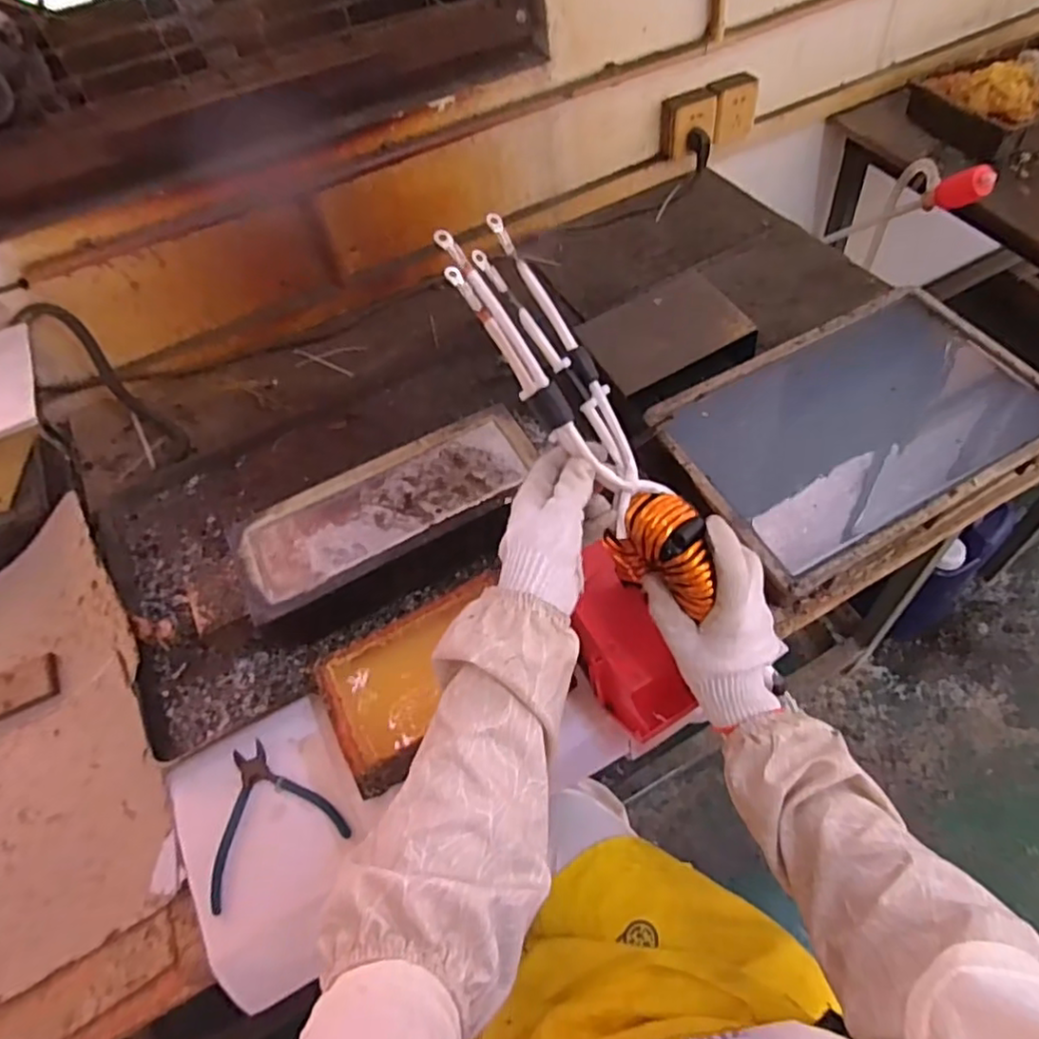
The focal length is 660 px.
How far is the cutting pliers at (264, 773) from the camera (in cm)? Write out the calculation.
Opposite edges: (209, 906), (350, 824)
Real size parallel to the image plane ≈ 15.6 cm
Size in pixels = √((350 - 209)² + (906 - 824)²) = 163 px
Depth = focal length × real size / size in pixels = 660 × 15.6 / 163 = 63.2 cm
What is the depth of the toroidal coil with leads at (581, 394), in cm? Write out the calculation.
Opposite edges: (487, 223), (712, 610)
Real size parallel to the image plane ≈ 35.0 cm
Size in pixels = √((712 - 487)² + (610 - 223)²) = 448 px
Depth = focal length × real size / size in pixels = 660 × 35.0 / 448 = 51.6 cm
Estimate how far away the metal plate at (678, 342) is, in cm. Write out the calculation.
Opposite edges: (605, 377), (738, 307)
Real size parallel to the image plane ≈ 20.3 cm
Size in pixels = √((738 - 605)² + (377 - 307)²) = 150 px
Depth = focal length × real size / size in pixels = 660 × 20.3 / 150 = 89.3 cm
